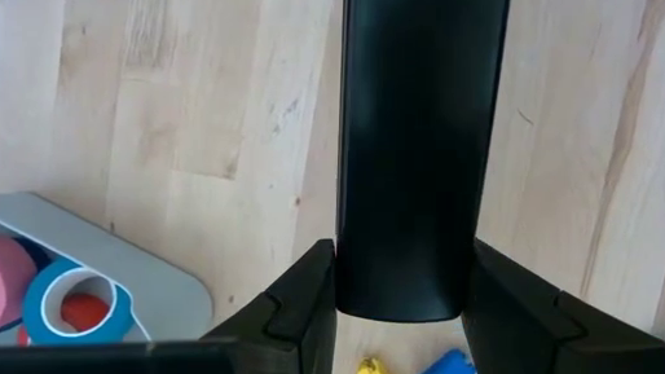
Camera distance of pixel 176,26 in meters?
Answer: 0.286 metres
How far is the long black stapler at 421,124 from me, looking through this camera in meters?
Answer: 0.081 metres
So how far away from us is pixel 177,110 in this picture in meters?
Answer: 0.291 metres
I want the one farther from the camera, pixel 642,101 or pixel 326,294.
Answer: pixel 642,101
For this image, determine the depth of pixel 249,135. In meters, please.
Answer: 0.284 metres
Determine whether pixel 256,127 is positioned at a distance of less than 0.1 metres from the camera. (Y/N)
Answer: N
